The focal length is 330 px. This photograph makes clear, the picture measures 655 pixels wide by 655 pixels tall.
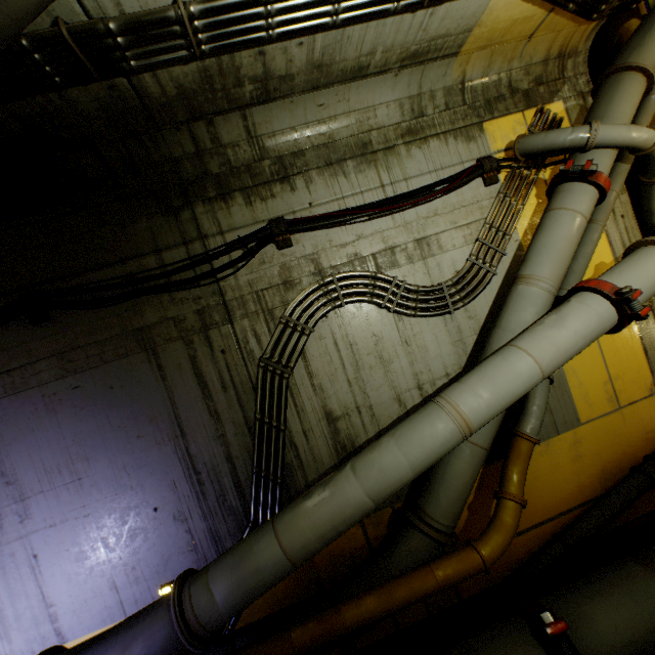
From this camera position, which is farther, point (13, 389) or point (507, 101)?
point (507, 101)

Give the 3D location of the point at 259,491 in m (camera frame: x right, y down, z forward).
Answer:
(-0.85, 2.06, 4.11)

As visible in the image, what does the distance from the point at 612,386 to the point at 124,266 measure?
6823mm

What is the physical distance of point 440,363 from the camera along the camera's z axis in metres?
4.43

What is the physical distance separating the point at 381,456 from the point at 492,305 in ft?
9.00

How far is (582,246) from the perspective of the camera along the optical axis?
4.32 meters

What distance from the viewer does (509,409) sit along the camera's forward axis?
4531 mm

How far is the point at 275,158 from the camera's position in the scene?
4.24 meters

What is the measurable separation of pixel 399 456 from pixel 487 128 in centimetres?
457

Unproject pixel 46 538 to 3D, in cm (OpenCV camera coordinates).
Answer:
(-327, 246, 382)

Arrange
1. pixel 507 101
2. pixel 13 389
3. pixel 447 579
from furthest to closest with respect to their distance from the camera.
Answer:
pixel 507 101, pixel 13 389, pixel 447 579

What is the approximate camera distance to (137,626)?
2900mm

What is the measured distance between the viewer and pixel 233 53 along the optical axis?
3.05 metres

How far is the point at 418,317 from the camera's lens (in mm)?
4410

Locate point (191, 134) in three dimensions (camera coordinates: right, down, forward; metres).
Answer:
(-1.60, -2.28, 3.87)

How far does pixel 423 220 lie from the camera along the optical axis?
446cm

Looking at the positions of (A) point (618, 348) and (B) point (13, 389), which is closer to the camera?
(B) point (13, 389)

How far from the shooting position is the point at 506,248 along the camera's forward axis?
452 cm

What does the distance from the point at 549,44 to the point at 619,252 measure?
3.05 meters

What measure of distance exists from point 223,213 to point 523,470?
469 centimetres

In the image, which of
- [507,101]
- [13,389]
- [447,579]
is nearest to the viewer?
[447,579]

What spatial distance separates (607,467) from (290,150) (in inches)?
245

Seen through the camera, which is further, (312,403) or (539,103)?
(539,103)
